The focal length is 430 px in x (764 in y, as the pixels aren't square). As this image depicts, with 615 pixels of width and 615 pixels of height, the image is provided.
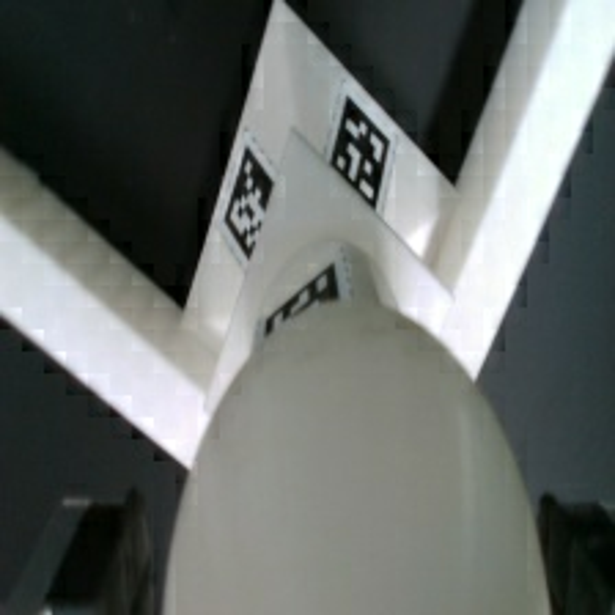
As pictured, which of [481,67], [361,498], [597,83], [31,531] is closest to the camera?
[361,498]

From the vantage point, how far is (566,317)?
20.1 cm

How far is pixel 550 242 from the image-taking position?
19.4 cm

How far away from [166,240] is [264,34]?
63mm

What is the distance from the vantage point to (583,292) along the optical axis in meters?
0.20

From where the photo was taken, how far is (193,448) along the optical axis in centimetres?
16.8

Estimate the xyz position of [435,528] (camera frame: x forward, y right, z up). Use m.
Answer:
(0.065, 0.018, -0.019)

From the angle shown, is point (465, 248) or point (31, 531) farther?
point (31, 531)

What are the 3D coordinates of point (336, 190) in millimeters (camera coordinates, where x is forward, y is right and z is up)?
(123, 7, 18)

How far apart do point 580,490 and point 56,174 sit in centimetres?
25.6

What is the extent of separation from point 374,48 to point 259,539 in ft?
0.45

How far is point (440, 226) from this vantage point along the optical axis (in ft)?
0.58

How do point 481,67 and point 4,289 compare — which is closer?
point 4,289

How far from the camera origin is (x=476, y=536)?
0.07 metres

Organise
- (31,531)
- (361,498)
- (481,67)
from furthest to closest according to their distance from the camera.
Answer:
(31,531)
(481,67)
(361,498)

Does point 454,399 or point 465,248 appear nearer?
point 454,399

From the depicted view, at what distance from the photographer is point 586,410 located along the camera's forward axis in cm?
21.0

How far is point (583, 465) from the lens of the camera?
0.22 metres

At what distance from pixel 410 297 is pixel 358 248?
0.02 metres

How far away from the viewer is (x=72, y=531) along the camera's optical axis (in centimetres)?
7.4

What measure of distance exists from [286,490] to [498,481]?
34 mm

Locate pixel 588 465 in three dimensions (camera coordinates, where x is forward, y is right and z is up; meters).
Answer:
(0.216, 0.138, -0.046)

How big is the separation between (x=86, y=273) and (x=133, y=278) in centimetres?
2.1
